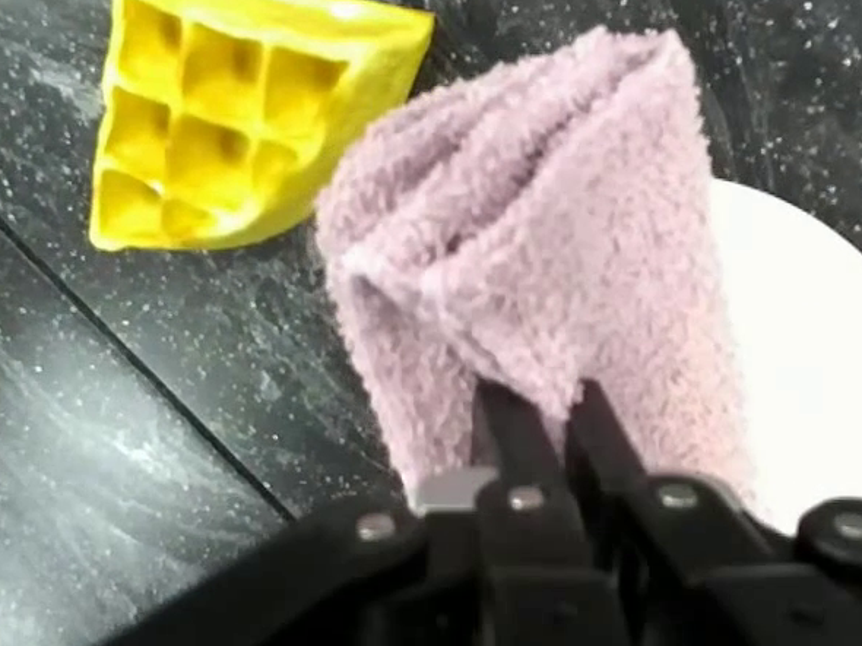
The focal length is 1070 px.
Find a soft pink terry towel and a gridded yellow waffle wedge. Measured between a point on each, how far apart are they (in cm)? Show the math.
Soft pink terry towel: pixel (516, 246), depth ~ 15.4 cm
Gridded yellow waffle wedge: pixel (263, 63), depth ~ 25.5 cm
Gap in the image plane ~ 6.8 cm
Depth gap = 25.5 - 15.4 = 10.1 cm
Total distance = sqrt(gap in the image plane**2 + depth gap**2) = sqrt(6.8**2 + 10.1**2) = 12.2 cm
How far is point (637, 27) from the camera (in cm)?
24.5
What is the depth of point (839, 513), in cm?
12.2
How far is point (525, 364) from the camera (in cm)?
15.6
